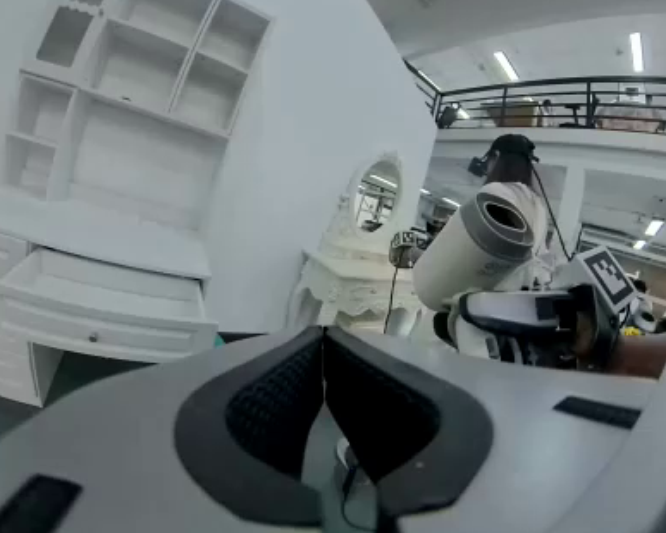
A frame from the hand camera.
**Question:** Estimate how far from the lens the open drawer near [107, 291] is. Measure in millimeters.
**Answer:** Around 710 millimeters.

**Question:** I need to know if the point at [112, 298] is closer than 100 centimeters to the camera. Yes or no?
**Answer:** Yes.

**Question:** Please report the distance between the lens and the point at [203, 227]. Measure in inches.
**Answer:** Around 46 inches.

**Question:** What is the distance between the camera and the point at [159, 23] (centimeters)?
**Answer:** Around 75 centimeters.

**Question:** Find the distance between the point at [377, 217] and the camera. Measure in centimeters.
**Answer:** Around 204 centimeters.

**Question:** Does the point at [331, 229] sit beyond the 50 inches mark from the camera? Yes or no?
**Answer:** Yes.

